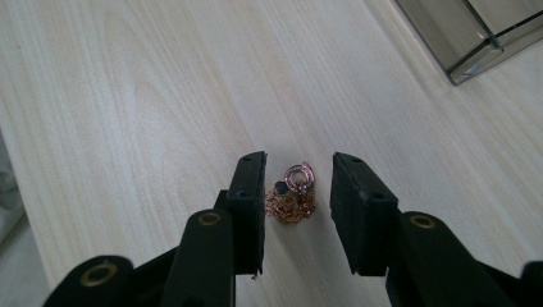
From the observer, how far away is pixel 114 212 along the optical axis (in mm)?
125

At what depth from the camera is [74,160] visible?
129 millimetres

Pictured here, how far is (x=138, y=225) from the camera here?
12.3 cm

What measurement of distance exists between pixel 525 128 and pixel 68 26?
0.227m

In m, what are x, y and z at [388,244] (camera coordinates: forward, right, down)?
(0.071, 0.030, 0.023)

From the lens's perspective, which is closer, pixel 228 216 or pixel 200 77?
pixel 228 216

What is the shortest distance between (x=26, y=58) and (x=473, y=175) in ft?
0.726

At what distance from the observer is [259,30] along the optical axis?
0.138 m

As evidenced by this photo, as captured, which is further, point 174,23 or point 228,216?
point 174,23

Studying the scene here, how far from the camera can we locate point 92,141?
131 mm

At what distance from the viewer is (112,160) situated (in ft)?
0.423

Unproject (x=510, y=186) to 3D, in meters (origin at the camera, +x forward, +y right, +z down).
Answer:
(0.121, 0.105, 0.014)

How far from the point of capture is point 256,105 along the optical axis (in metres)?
0.132

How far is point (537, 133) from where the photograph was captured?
0.411ft

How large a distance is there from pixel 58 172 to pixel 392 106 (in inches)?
6.24

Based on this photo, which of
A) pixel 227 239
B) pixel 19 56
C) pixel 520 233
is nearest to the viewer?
pixel 227 239
